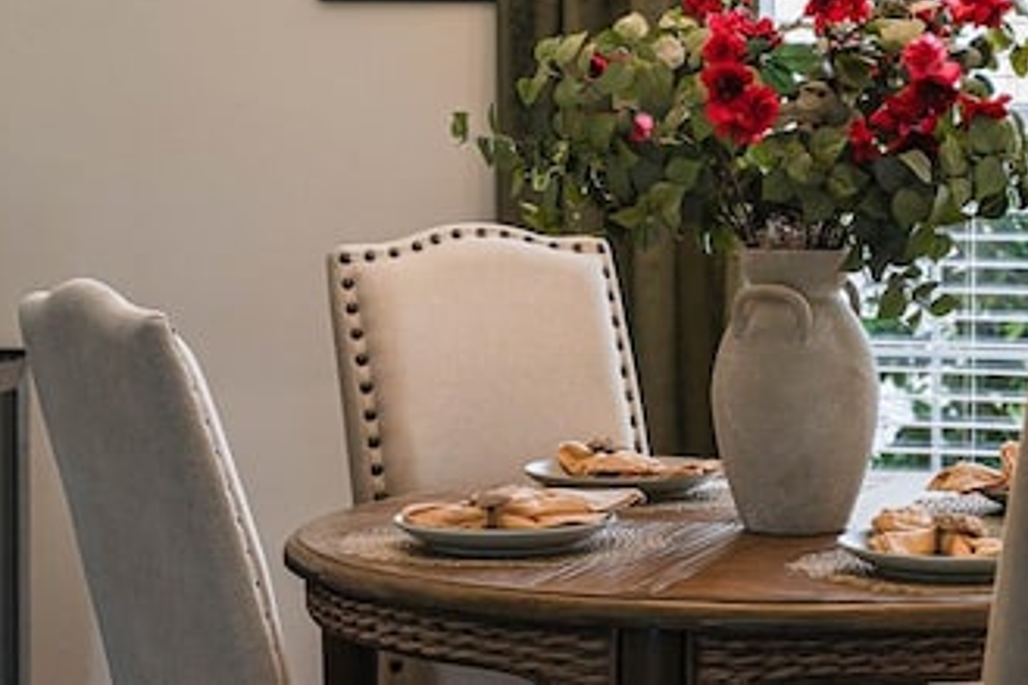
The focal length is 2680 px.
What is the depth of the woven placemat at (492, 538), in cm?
302.3
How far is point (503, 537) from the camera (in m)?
2.924
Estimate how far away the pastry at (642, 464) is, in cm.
345.5
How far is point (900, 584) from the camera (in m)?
2.852
